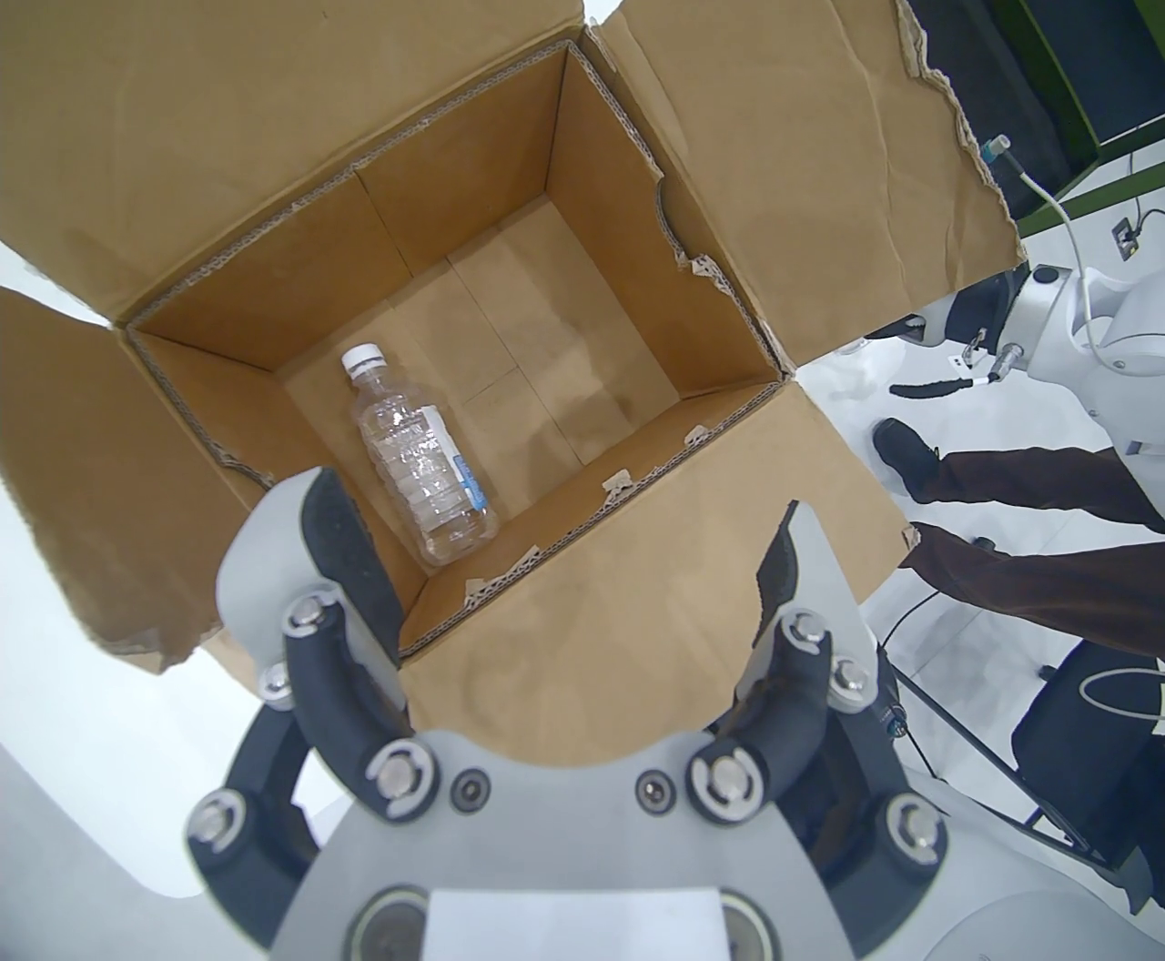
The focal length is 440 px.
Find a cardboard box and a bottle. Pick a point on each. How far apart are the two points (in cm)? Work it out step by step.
Cardboard box: pixel (604, 238), depth: about 34.3 cm
Bottle: pixel (419, 461), depth: about 33.8 cm
Offset across the image: about 23.0 cm
Depth offset = 34.3 - 33.8 = 0.5 cm
Total distance = sqrt(offset across the image^2 + depth offset^2) = sqrt(23.0^2 + 0.5^2) = 23.0 cm
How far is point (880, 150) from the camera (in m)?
0.196
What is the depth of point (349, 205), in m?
0.245
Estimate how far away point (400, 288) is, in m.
0.369
